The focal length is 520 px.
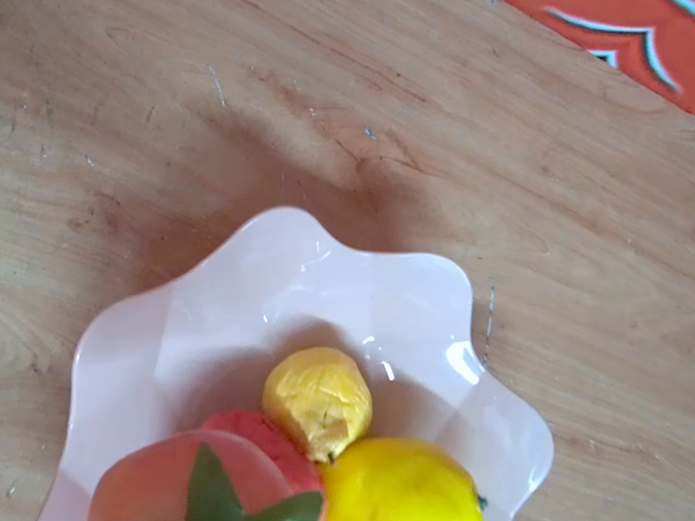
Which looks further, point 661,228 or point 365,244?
point 661,228

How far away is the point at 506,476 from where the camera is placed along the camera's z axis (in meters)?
0.300

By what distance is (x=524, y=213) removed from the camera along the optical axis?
0.403m

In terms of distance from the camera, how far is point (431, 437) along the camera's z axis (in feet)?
1.016

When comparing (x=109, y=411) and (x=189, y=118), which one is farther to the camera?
(x=189, y=118)

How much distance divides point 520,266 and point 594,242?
68 millimetres

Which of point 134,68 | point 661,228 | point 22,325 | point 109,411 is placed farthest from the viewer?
point 661,228

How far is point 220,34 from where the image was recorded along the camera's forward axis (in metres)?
0.316

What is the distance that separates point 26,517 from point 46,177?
0.548 feet

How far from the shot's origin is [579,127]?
17.29 inches

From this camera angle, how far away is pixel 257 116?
1.046 ft

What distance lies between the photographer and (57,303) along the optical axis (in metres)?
0.248

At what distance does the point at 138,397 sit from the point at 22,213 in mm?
113

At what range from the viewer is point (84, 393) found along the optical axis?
0.198 metres

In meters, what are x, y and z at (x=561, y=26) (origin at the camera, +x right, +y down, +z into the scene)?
(0.147, -0.159, 0.442)

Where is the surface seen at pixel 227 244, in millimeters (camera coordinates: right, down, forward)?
(-57, -7, 240)

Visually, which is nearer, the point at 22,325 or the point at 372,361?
the point at 22,325

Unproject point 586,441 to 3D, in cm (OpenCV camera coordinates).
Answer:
(15.6, 11.7, 39.8)

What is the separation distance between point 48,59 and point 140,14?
0.060 metres

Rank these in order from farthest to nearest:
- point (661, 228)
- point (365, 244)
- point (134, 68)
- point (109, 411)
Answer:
point (661, 228) > point (365, 244) > point (134, 68) > point (109, 411)

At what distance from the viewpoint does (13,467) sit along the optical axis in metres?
0.227

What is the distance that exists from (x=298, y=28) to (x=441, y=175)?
12.9 centimetres

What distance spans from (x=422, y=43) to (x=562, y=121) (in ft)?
0.396
